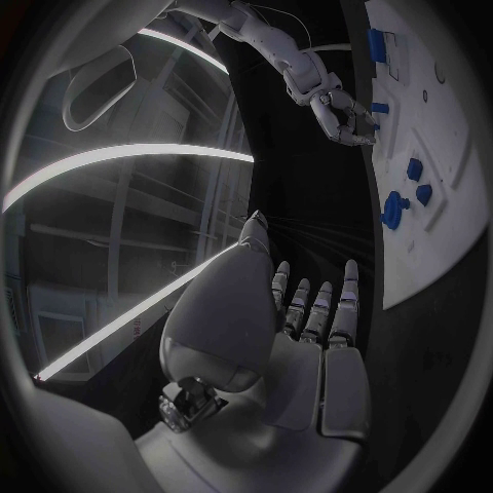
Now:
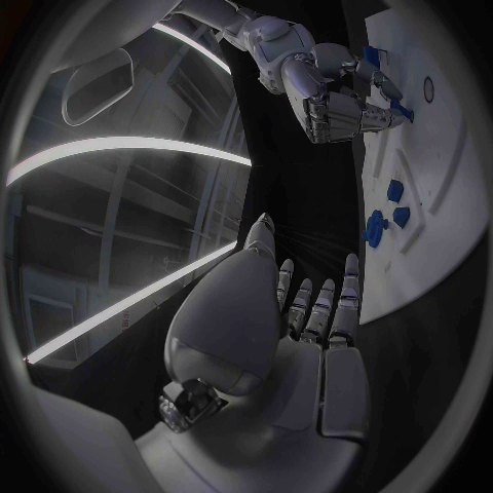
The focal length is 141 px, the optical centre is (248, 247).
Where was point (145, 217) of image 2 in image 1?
[150, 223]
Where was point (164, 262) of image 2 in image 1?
[172, 266]
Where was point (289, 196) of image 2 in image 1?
[294, 188]
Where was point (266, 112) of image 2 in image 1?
[266, 106]
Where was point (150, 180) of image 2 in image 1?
[153, 186]
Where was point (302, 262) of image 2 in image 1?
[312, 254]
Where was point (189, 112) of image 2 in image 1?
[187, 115]
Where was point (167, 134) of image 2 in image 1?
[167, 138]
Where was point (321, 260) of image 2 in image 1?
[331, 250]
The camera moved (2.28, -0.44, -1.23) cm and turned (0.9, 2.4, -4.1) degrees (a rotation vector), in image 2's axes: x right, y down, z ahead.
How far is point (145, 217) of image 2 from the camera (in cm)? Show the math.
In image 1: (150, 223)
Lens distortion: too large to triangulate
Estimated depth: about 174.5 cm
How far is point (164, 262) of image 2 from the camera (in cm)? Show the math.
In image 1: (172, 266)
Lens distortion: too large to triangulate
Estimated depth: about 220.3 cm
